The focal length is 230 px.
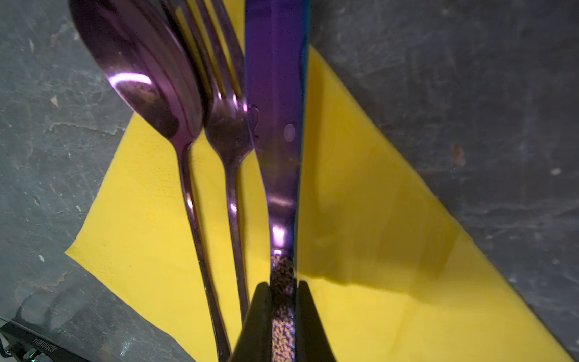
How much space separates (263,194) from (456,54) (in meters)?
0.08

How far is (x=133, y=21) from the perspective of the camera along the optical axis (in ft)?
0.21

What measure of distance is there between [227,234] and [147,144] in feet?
0.18

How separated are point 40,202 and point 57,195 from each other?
2.8 centimetres

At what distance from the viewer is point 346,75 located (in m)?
0.07

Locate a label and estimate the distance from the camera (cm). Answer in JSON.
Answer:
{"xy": [44, 347], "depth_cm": 30.0}

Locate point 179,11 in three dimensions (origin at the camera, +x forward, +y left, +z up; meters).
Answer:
(0.073, 0.037, 0.054)

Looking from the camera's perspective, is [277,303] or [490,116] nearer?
[490,116]

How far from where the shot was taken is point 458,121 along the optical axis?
2.64 inches

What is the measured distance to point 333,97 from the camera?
7.3cm

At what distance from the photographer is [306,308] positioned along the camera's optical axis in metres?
0.08

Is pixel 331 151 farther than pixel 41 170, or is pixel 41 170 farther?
pixel 41 170

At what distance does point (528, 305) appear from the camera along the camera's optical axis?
85 millimetres

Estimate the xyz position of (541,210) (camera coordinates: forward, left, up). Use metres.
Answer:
(0.071, -0.076, -0.008)

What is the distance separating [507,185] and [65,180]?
21.9 cm

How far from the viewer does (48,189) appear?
0.490 feet

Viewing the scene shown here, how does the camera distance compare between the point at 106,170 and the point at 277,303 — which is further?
the point at 106,170

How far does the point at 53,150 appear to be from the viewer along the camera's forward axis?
0.13 meters
